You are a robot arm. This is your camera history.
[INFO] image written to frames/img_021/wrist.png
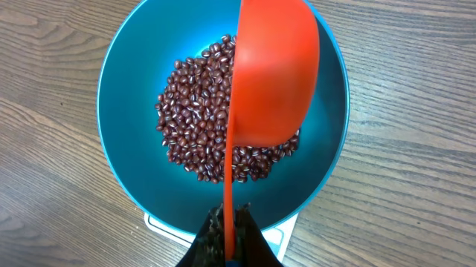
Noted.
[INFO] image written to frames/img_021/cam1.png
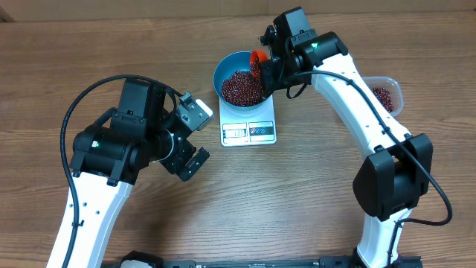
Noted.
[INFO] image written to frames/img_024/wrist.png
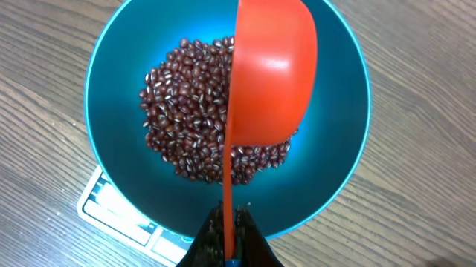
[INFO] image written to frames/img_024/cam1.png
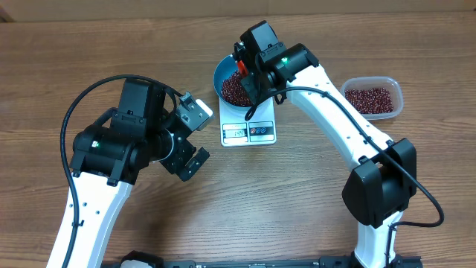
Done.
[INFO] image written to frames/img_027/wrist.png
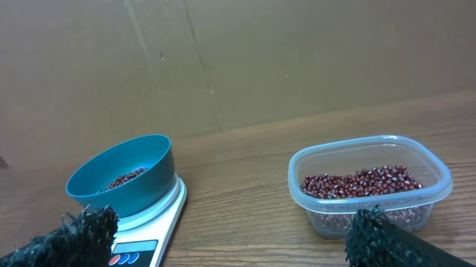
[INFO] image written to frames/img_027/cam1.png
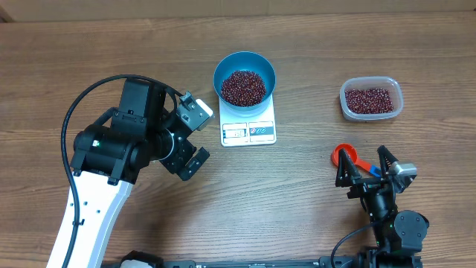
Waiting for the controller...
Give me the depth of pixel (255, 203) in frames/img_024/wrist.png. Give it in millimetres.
approximately 178 millimeters
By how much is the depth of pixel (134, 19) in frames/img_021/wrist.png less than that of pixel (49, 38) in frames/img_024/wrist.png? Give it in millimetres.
67 millimeters
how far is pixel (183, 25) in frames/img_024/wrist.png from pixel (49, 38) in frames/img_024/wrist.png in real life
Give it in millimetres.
approximately 148 millimeters
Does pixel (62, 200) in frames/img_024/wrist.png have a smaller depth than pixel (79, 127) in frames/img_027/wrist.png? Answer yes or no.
yes
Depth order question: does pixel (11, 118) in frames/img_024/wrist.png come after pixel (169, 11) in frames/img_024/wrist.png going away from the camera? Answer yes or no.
yes
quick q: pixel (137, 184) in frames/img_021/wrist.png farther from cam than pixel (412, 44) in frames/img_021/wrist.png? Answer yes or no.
no
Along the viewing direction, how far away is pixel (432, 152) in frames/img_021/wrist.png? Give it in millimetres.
approximately 203 millimeters
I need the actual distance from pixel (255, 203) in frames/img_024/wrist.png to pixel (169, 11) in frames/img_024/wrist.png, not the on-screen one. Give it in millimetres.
approximately 147 millimeters
